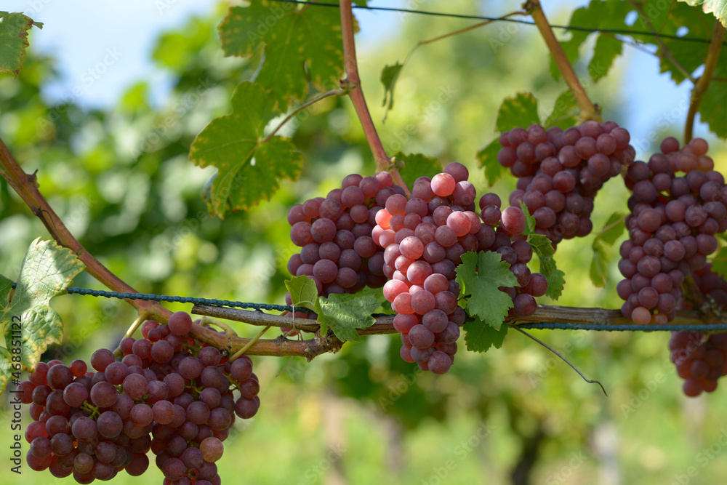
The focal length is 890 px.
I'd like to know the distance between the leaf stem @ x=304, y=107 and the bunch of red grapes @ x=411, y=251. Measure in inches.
approximately 6.0 inches
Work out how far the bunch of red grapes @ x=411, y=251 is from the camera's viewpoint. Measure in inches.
approximately 19.3 inches
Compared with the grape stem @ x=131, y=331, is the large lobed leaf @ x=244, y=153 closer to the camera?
no
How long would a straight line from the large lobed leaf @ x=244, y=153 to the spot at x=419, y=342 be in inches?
approximately 9.5 inches
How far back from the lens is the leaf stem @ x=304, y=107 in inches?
approximately 23.2 inches
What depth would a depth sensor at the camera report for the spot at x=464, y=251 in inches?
approximately 19.8 inches
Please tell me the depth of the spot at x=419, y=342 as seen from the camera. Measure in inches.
approximately 18.8 inches
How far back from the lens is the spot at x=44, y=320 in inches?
approximately 19.0 inches
